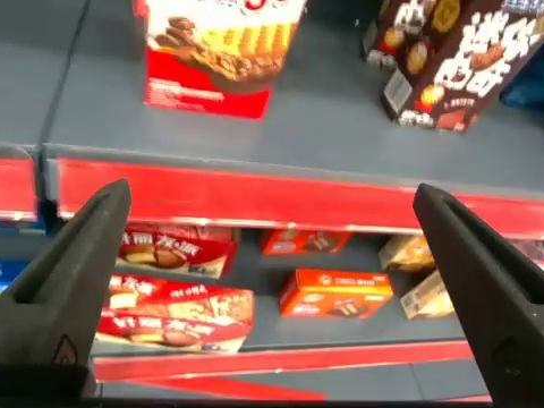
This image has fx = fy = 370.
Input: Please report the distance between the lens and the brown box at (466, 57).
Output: 320 millimetres.
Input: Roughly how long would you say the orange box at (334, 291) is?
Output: 195 millimetres.
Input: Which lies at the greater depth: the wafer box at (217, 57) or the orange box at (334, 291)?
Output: The orange box.
